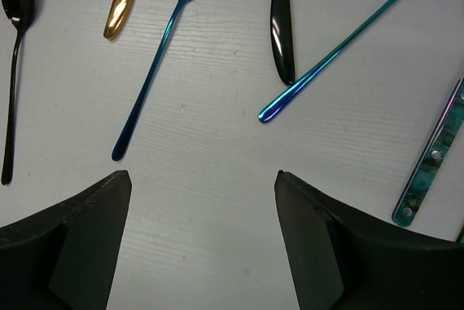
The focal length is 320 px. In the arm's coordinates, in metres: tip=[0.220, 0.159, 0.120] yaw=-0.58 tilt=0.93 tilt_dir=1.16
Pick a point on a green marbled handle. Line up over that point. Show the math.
Green marbled handle: pixel (431, 160)
Where the gripper would land: (235, 166)
Gap right in the picture ~ 0.144 m
Gap up in the picture ~ 0.005 m
Picture right, in the arm's axes = (cos(yaw), sin(yaw)) = (cos(-0.58), sin(-0.58)) = (0.836, -0.548)
Picture up, in the arm's axes = (-sin(yaw), cos(yaw)) = (0.548, 0.836)
Move = gap right * picture right + gap up * picture up = 0.144 * (0.836, -0.548) + 0.005 * (0.548, 0.836) = (0.123, -0.075) m
New position = tip + move = (0.220, 0.159) + (0.123, -0.075) = (0.343, 0.084) m
Length of the move = sqrt(0.123**2 + (-0.075)**2) = 0.144 m
Lined up to begin with (within 0.02 m)? 0.144 >= 0.02, so no
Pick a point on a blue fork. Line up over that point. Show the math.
Blue fork: pixel (156, 61)
Where the gripper would land: (235, 166)
Gap right in the picture ~ -0.069 m
Gap up in the picture ~ 0.092 m
Picture right, in the arm's axes = (cos(yaw), sin(yaw)) = (cos(-0.58), sin(-0.58)) = (0.836, -0.548)
Picture up, in the arm's axes = (-sin(yaw), cos(yaw)) = (0.548, 0.836)
Move = gap right * picture right + gap up * picture up = -0.069 * (0.836, -0.548) + 0.092 * (0.548, 0.836) = (-0.007, 0.115) m
New position = tip + move = (0.220, 0.159) + (-0.007, 0.115) = (0.213, 0.274) m
Length of the move = sqrt((-0.007)**2 + 0.115**2) = 0.115 m
Lined up to begin with (within 0.02 m)? 0.115 >= 0.02, so no
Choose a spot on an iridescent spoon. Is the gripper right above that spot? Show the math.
Iridescent spoon: pixel (350, 37)
Where the gripper would land: (235, 166)
Gap right in the picture ~ 0.093 m
Gap up in the picture ~ 0.101 m
Picture right, in the arm's axes = (cos(yaw), sin(yaw)) = (cos(-0.58), sin(-0.58)) = (0.836, -0.548)
Picture up, in the arm's axes = (-sin(yaw), cos(yaw)) = (0.548, 0.836)
Move = gap right * picture right + gap up * picture up = 0.093 * (0.836, -0.548) + 0.101 * (0.548, 0.836) = (0.133, 0.033) m
New position = tip + move = (0.220, 0.159) + (0.133, 0.033) = (0.353, 0.192) m
Length of the move = sqrt(0.133**2 + 0.033**2) = 0.137 m
Lined up (within 0.02 m)? 0.137 >= 0.02, so no
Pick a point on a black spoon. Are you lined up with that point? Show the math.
Black spoon: pixel (15, 61)
Where the gripper would land: (235, 166)
Gap right in the picture ~ -0.219 m
Gap up in the picture ~ 0.103 m
Picture right, in the arm's axes = (cos(yaw), sin(yaw)) = (cos(-0.58), sin(-0.58)) = (0.836, -0.548)
Picture up, in the arm's axes = (-sin(yaw), cos(yaw)) = (0.548, 0.836)
Move = gap right * picture right + gap up * picture up = -0.219 * (0.836, -0.548) + 0.103 * (0.548, 0.836) = (-0.127, 0.206) m
New position = tip + move = (0.220, 0.159) + (-0.127, 0.206) = (0.093, 0.365) m
Length of the move = sqrt((-0.127)**2 + 0.206**2) = 0.242 m
Lined up (within 0.02 m)? 0.242 >= 0.02, so no
